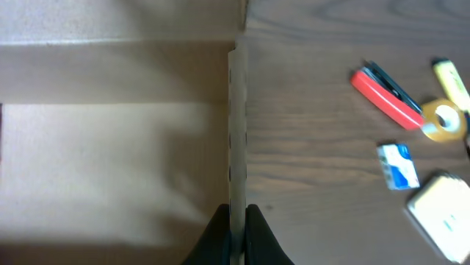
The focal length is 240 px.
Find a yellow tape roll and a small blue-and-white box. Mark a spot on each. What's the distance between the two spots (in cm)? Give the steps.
Yellow tape roll: pixel (444, 128), depth: about 30.8 cm
Small blue-and-white box: pixel (393, 153), depth: about 28.9 cm
Offset in the image plane: about 8.5 cm
Depth offset = 30.8 - 28.9 = 1.9 cm
Straight-line distance = sqrt(offset in the image plane^2 + depth offset^2) = sqrt(8.5^2 + 1.9^2) = 8.7 cm
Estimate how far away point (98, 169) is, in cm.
17.8
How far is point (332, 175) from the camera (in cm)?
28.5
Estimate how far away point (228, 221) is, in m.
0.08
